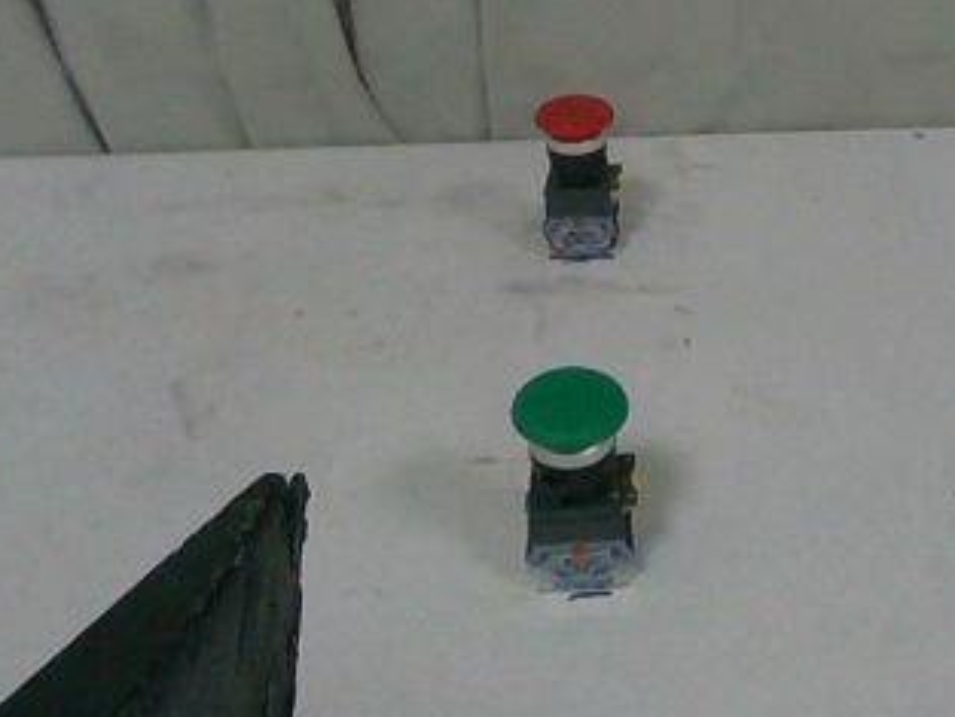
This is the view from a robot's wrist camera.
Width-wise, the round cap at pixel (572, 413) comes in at 3.6 cm.
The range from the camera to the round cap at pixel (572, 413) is 39.3 cm.
